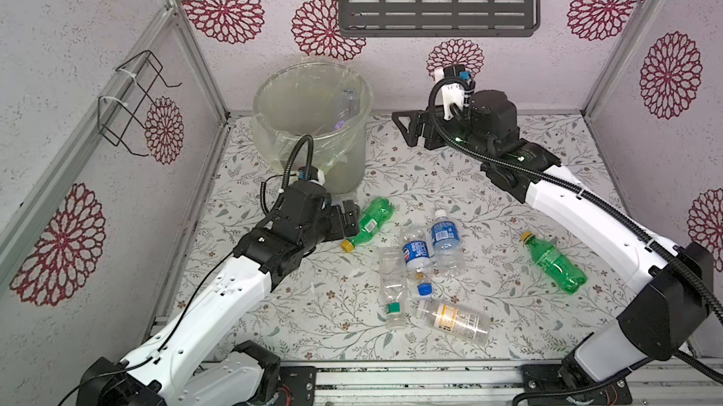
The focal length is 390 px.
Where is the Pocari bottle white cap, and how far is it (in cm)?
(446, 257), 93.4 cm
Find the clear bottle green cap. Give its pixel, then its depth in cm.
(393, 257), 88.2 cm
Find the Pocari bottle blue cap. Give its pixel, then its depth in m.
(415, 247), 0.880 m
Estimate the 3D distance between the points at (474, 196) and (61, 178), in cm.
87.0
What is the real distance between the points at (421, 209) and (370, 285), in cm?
23.8
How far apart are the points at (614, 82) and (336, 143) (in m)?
0.867
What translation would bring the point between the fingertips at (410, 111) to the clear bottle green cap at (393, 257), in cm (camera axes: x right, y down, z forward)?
-3.2, 32.0, 12.6
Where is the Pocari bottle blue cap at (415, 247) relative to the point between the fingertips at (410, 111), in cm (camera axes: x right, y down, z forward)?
1.6, 29.9, 12.4
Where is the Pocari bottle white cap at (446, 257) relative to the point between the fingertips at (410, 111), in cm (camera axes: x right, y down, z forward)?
9.7, 33.5, 17.8
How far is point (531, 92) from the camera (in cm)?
123.6
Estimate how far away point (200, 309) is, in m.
0.473
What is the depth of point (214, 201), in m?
1.031
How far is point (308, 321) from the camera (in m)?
0.839
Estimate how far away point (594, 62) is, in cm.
114.4
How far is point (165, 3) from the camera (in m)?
0.949
